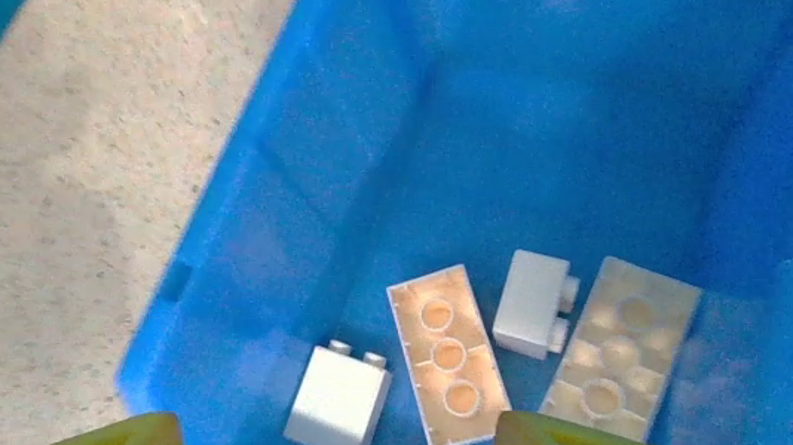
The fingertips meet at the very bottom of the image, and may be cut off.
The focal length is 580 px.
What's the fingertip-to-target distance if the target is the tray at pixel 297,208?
Approx. 11.7 cm.
